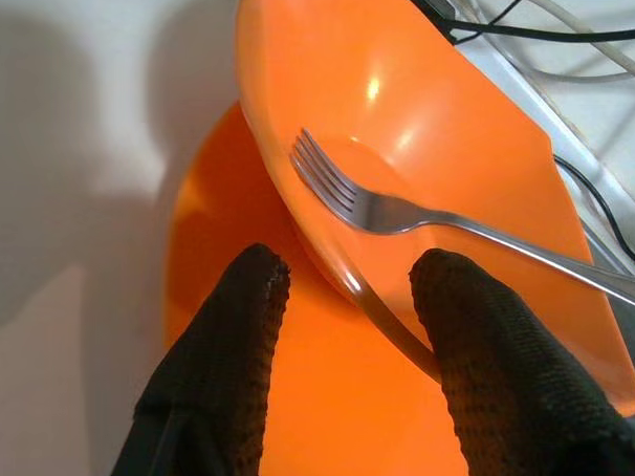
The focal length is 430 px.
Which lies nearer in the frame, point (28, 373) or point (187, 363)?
point (187, 363)

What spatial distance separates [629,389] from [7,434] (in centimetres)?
19.3

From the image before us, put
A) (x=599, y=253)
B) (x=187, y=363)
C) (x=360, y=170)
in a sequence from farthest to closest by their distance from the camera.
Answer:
(x=599, y=253) > (x=360, y=170) > (x=187, y=363)

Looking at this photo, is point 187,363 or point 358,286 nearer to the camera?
point 187,363

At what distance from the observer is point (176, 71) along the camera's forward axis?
0.596 ft

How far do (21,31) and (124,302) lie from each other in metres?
0.11

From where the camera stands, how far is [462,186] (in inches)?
9.03

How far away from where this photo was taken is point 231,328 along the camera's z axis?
2.70 inches

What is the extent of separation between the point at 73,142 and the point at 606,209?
521mm

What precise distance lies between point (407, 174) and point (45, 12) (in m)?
0.17

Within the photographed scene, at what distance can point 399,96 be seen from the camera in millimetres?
218

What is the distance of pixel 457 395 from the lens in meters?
0.08

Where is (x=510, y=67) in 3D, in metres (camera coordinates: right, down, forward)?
(0.204, -0.179, 0.438)

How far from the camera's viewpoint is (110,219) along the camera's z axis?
133 millimetres

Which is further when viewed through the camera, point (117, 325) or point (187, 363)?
point (117, 325)

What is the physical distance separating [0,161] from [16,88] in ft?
0.10

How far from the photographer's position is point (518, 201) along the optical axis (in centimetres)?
22.2

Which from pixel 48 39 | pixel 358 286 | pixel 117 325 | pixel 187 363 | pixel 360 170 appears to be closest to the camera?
pixel 187 363

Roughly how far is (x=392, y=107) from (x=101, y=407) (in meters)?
0.18

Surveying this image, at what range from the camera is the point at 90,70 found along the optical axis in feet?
0.51

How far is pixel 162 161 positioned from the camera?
15.4cm

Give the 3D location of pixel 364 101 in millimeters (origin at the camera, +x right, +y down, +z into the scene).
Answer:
(23, -69, 210)

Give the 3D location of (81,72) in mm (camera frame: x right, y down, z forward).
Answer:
(-87, -61, 153)
